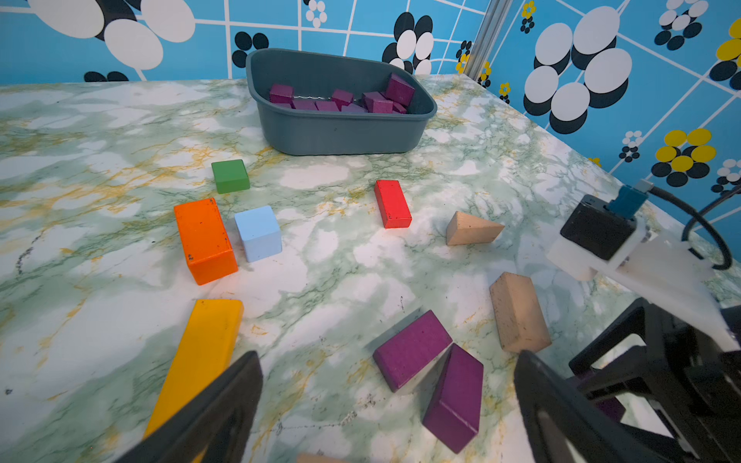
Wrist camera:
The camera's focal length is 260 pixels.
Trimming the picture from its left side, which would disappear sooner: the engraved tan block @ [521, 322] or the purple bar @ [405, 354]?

the purple bar

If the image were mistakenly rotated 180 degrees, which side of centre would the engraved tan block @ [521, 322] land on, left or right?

left

